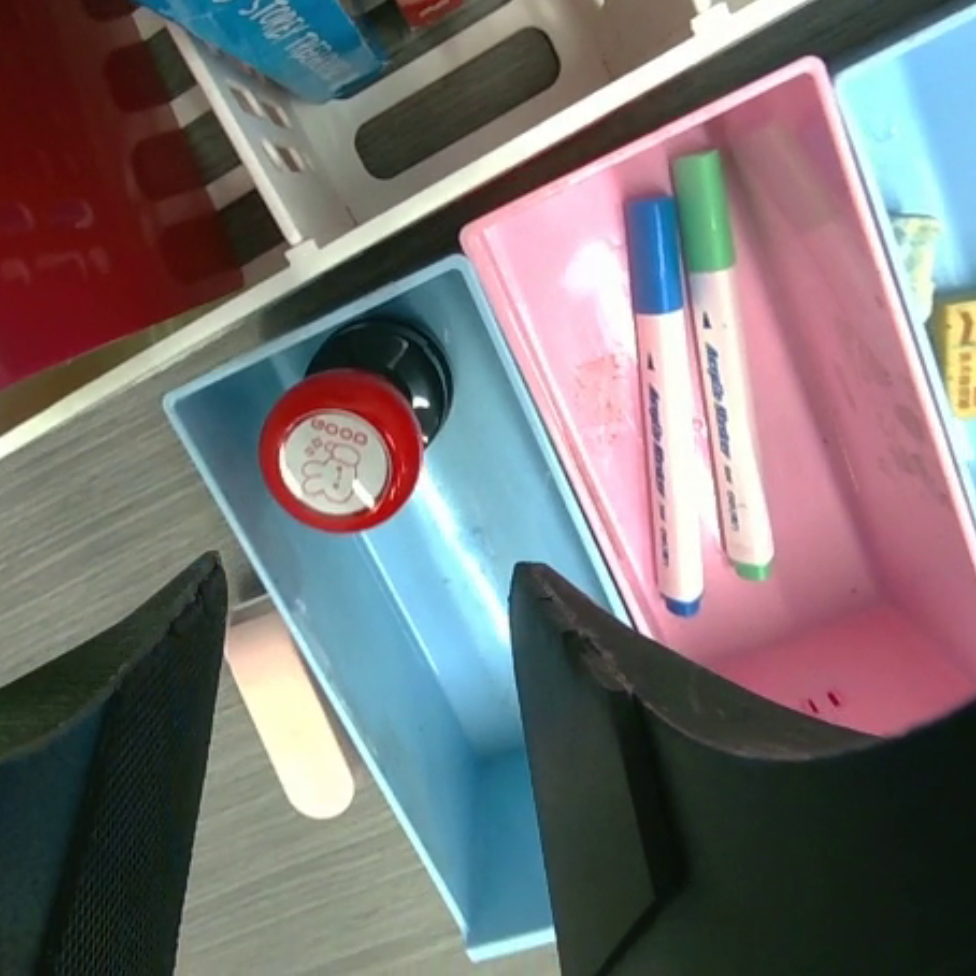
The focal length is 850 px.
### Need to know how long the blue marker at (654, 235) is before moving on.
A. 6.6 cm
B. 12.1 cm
B

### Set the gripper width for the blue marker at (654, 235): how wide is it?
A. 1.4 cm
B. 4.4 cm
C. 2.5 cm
A

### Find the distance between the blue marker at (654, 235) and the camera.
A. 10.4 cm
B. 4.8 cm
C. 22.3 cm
C

